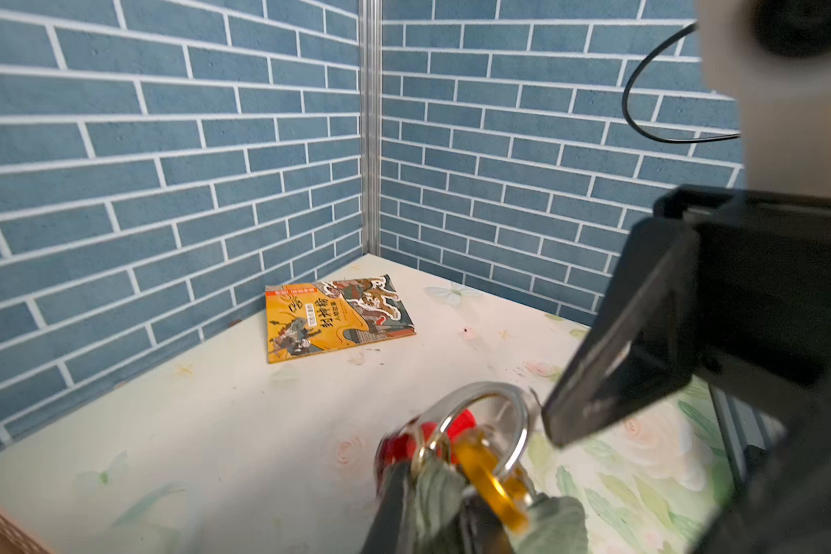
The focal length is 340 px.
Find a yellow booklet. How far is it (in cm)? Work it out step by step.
Pixel: (322, 317)
Edges: (268, 325), (399, 298)
Size in pixels = √((399 − 268)² + (325 − 298)²) = 134 px
Real size ≈ 22.2 cm
Distance from the camera = focal length × real size / size in pixels = 340 × 22.2 / 134 = 56.3 cm
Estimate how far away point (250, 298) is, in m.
0.618
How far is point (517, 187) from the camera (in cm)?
67.1
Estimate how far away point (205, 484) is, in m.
0.342
